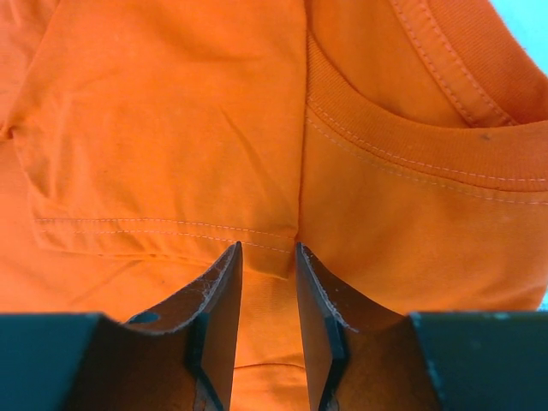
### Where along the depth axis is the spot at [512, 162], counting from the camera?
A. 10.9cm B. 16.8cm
A. 10.9cm

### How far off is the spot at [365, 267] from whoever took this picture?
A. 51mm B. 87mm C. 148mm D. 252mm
C. 148mm

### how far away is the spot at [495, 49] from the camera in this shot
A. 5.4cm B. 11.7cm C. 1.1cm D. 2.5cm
B. 11.7cm

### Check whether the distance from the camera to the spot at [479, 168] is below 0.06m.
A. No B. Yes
A. No

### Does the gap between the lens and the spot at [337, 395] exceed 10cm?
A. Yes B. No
B. No

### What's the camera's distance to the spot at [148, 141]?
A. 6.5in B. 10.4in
A. 6.5in

